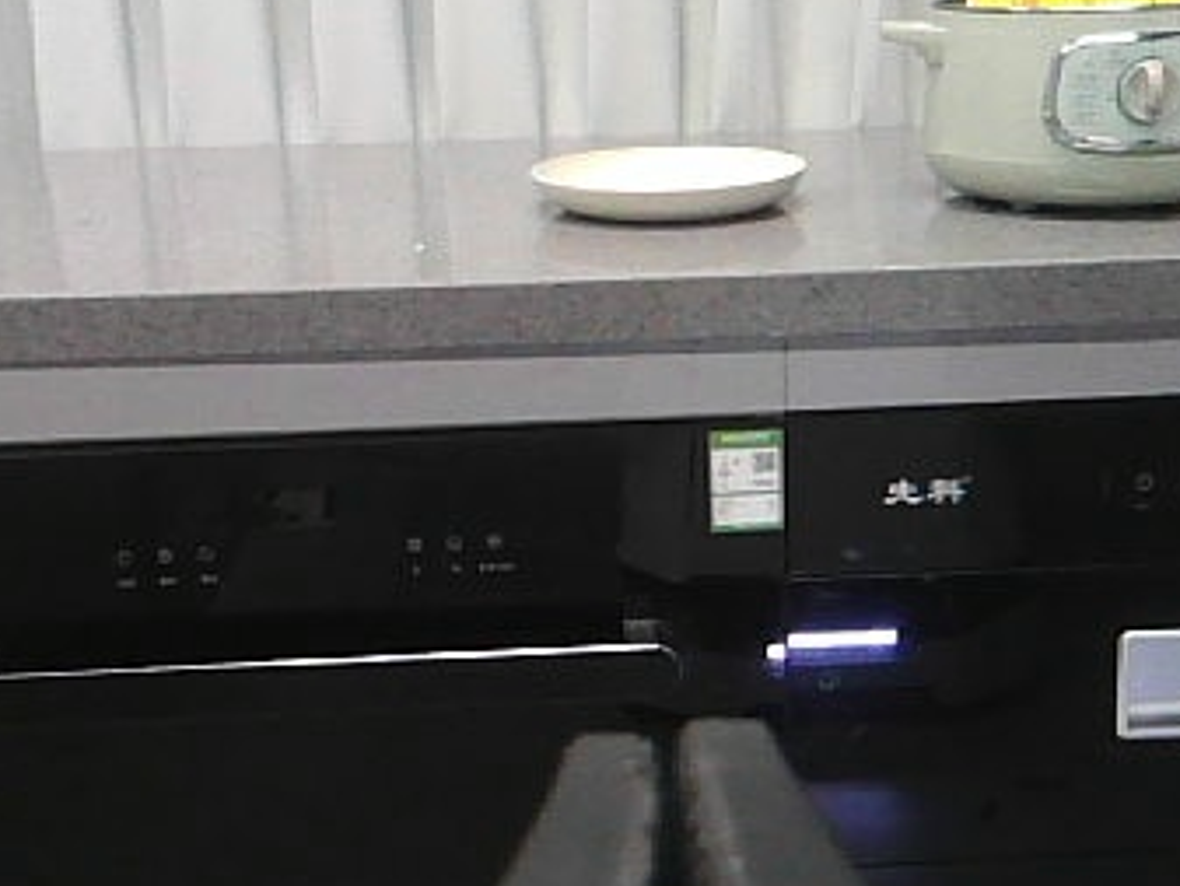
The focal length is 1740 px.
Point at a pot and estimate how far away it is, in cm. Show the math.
Location: (1101, 106)
Endpoints: (1106, 9), (1113, 205)
Size in the image = sqrt((1113 - 1106)**2 + (205 - 9)**2) = 196 px
Physical size ~ 12.4 cm
Depth = focal length * physical size / size in the image = 1740 * 12.4 / 196 = 110.1 cm
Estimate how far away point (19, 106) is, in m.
1.61
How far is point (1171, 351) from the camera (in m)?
1.02
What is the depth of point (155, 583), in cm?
103.6
